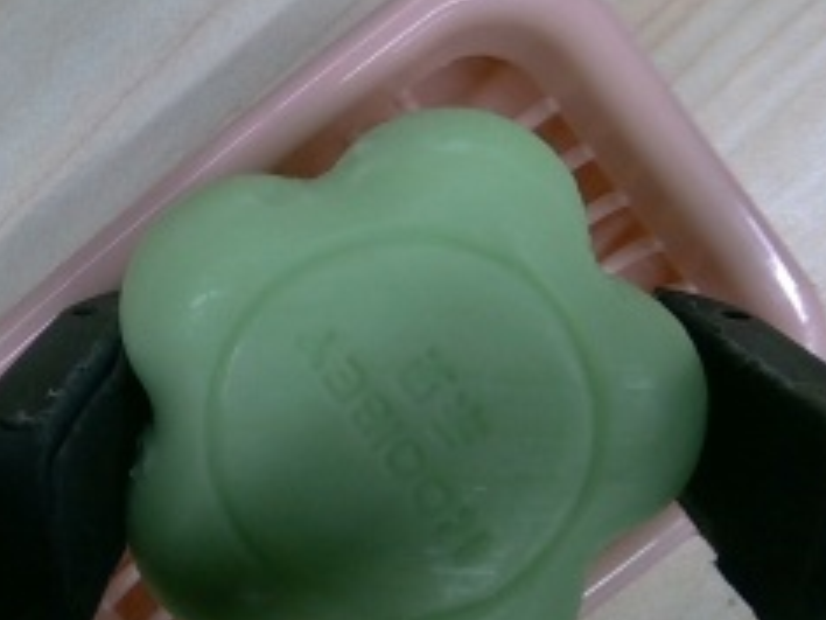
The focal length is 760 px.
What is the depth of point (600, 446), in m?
0.075
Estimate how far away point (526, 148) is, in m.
0.078
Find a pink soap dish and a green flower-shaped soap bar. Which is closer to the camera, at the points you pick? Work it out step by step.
Pink soap dish: at (495, 36), depth ≈ 10.6 cm
Green flower-shaped soap bar: at (428, 390), depth ≈ 7.3 cm
Compare the depths: 7.3 < 10.6
Closer to the camera: green flower-shaped soap bar
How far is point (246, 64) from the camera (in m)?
0.131
